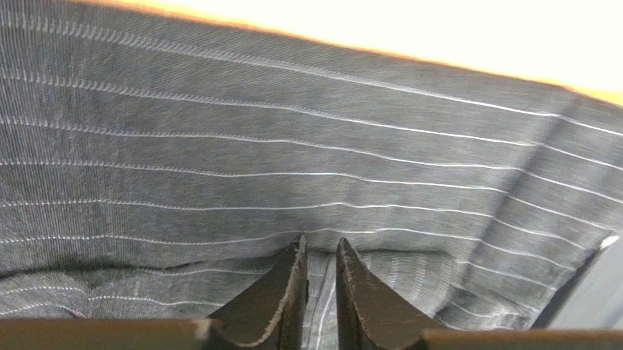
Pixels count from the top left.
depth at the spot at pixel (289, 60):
4 inches
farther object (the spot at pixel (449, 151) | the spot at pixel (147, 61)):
the spot at pixel (449, 151)
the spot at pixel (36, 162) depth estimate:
4 inches
